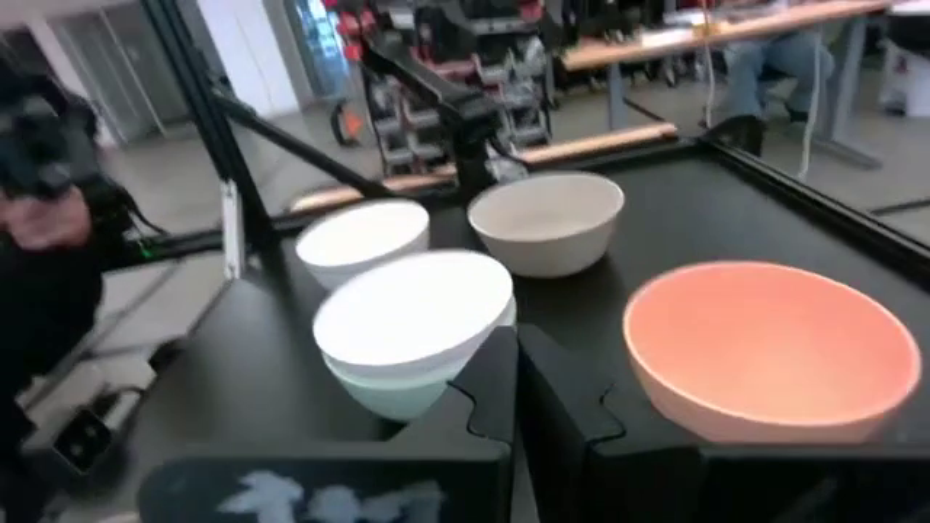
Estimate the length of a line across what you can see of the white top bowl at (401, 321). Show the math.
True span: about 14.1 cm
Opposite edges: (322, 349), (510, 279)
Span in pixels = sqrt((510 - 322)^2 + (349 - 279)^2) = 201 px
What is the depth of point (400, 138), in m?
2.30
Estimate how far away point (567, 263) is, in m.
0.48
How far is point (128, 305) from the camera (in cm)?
261.0
